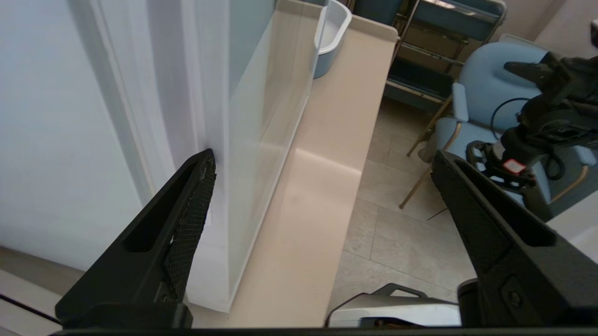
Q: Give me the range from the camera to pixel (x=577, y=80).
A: ~546 millimetres
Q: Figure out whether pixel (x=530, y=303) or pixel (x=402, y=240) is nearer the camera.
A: pixel (x=530, y=303)
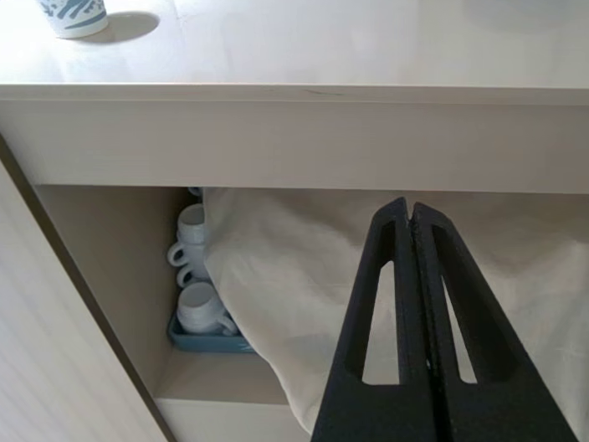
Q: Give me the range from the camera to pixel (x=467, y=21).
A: ~501 millimetres
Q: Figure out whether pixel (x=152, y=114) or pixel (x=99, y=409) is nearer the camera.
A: pixel (x=152, y=114)
